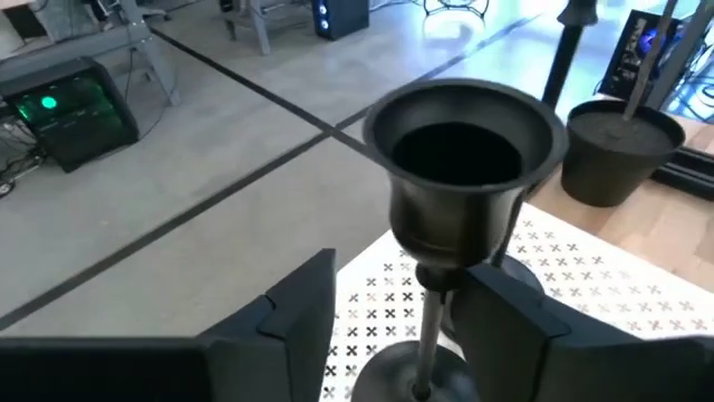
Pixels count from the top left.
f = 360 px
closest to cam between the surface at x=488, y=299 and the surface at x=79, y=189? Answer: The surface at x=488, y=299.
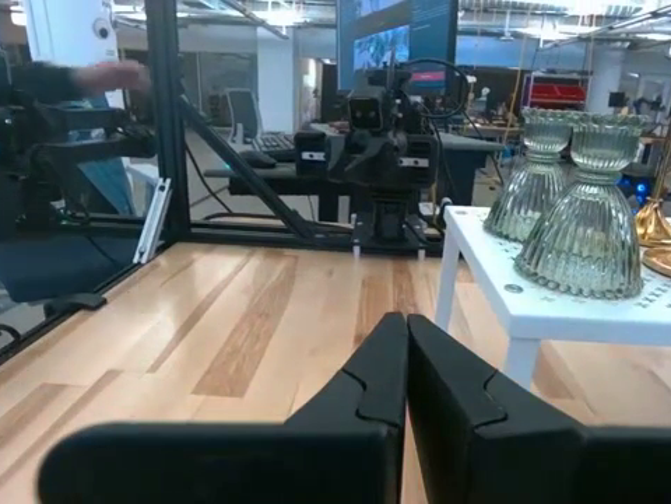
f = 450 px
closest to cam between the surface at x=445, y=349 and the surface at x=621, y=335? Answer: The surface at x=445, y=349.
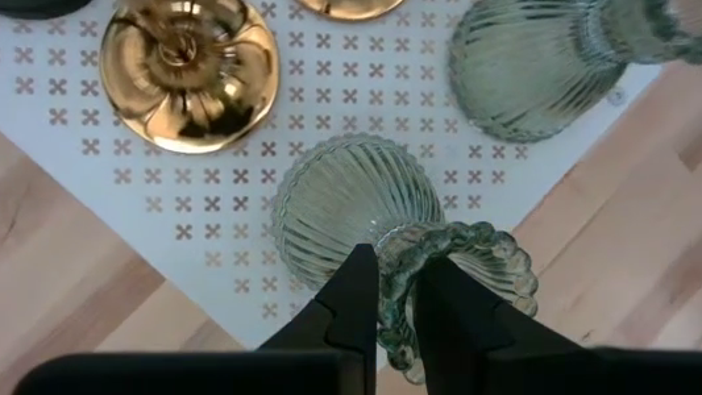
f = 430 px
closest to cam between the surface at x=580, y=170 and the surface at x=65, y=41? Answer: The surface at x=65, y=41.
